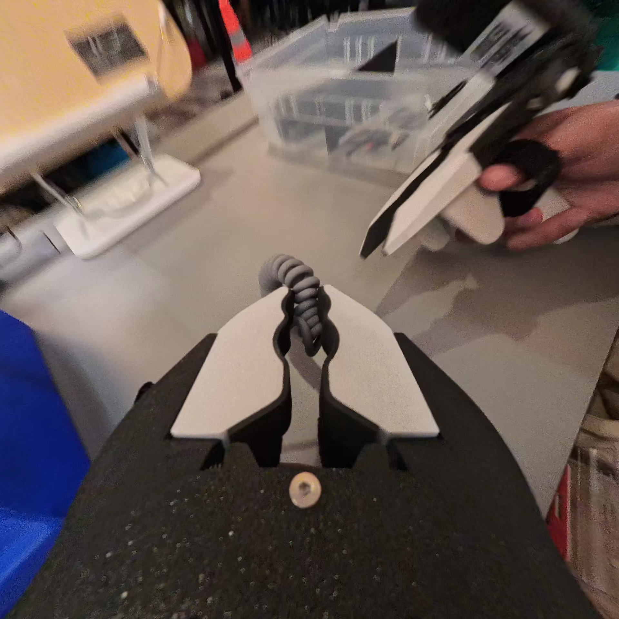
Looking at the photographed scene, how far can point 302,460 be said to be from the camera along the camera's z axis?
7.17 inches

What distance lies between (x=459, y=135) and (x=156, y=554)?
0.849 feet

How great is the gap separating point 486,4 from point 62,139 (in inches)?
15.58

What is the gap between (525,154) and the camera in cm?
14.6

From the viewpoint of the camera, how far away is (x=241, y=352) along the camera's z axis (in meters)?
0.086

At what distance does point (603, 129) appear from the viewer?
15.0cm

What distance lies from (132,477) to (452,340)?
0.702 feet

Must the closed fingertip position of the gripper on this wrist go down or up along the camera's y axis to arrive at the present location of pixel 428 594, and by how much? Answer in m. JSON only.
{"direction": "down", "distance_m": 0.052}

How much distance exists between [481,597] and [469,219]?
17.2 cm

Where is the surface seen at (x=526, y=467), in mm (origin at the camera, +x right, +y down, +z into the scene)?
(130, 95, 156)

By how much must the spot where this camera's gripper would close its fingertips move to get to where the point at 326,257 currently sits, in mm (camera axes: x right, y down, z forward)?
(20, -47, 140)

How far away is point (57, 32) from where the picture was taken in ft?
0.908

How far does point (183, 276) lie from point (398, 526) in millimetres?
325

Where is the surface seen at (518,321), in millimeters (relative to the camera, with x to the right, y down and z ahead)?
(165, 10, 204)

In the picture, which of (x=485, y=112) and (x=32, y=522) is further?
(x=485, y=112)

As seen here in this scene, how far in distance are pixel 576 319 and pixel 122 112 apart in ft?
1.647

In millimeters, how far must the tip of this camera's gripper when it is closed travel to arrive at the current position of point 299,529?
110

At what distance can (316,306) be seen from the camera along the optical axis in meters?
0.131

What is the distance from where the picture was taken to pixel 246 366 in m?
0.081

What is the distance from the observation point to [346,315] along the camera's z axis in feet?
0.340

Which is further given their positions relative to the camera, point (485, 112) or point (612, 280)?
point (612, 280)

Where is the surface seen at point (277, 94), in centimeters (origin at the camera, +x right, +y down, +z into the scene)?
(-4.5, -29.8, 35.9)

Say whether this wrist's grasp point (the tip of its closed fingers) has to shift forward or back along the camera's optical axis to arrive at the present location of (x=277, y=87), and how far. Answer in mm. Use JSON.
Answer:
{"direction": "forward", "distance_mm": 207}

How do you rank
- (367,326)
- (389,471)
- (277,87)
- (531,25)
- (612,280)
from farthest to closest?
(277,87) → (612,280) → (531,25) → (367,326) → (389,471)

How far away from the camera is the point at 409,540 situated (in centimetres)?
4.3

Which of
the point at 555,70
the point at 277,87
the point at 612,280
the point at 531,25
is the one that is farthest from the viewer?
the point at 277,87

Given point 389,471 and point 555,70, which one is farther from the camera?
point 555,70
